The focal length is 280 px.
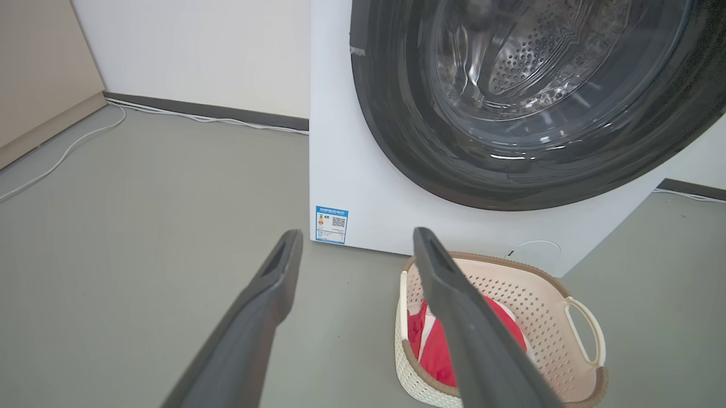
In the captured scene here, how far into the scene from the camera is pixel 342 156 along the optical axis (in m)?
0.498

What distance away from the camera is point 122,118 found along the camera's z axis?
1.040 m

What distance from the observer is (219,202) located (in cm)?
77.0

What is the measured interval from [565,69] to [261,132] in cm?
95.1

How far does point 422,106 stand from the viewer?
40.9cm

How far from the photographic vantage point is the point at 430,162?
45.0 centimetres

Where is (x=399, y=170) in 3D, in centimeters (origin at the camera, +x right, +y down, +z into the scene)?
(6.6, -4.6, 46.4)

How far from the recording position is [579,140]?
0.408 meters

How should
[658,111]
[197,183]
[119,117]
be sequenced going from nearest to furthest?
1. [658,111]
2. [197,183]
3. [119,117]

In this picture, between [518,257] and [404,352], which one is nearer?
[404,352]

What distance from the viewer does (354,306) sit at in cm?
57.4

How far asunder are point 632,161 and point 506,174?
0.173 metres

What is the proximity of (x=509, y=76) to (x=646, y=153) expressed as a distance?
0.225 metres

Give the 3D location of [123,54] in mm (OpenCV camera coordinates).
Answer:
(-876, -534, 993)

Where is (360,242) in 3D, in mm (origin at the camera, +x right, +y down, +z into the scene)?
(0, 104, 647)

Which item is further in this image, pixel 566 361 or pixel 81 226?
pixel 81 226

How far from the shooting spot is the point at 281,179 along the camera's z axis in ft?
2.839

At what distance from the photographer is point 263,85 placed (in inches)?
40.95

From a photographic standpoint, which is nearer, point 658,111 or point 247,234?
point 658,111

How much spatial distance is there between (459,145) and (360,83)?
7.18 inches

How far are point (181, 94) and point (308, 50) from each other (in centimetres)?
57.5

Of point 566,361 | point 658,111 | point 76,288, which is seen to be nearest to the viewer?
point 658,111

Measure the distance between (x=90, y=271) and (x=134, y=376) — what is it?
0.280 metres
